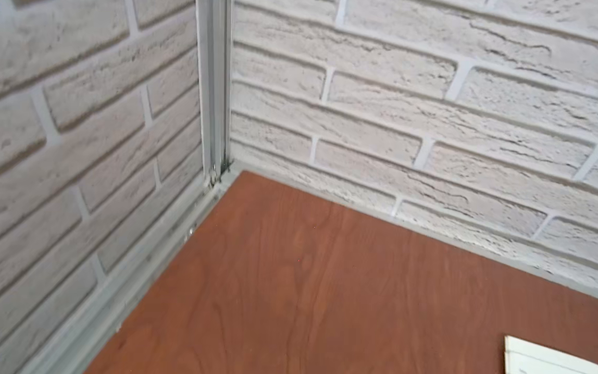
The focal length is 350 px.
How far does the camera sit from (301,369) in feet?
1.100

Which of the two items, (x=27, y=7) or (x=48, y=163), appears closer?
(x=27, y=7)

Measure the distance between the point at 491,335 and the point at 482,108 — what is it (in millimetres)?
246

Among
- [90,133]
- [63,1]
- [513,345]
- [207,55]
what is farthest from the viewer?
[207,55]

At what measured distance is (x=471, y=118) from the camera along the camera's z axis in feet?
1.430

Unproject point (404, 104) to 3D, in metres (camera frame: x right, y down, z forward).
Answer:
(0.130, -0.094, 0.452)

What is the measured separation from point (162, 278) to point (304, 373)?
0.601 feet

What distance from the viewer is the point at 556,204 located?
456 millimetres

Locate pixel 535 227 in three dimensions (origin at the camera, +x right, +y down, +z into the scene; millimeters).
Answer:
(316, 53, 479)

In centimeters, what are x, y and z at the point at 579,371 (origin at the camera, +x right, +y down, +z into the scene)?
(29.7, 18.4, 36.8)

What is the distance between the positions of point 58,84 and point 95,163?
7.6cm

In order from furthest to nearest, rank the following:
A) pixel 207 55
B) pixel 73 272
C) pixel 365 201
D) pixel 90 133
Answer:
1. pixel 365 201
2. pixel 207 55
3. pixel 73 272
4. pixel 90 133

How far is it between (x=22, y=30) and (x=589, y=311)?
629mm

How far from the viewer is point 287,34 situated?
17.80 inches

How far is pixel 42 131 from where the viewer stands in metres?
0.258

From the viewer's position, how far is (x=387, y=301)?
41.1 cm

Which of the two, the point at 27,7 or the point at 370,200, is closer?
the point at 27,7

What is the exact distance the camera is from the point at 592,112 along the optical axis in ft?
1.292

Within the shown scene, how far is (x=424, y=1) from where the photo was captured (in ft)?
1.273

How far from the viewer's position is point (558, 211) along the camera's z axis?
45.9 centimetres

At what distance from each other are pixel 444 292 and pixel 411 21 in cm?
29.8

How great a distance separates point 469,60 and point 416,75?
0.182 feet

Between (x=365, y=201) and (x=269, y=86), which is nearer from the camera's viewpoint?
(x=269, y=86)
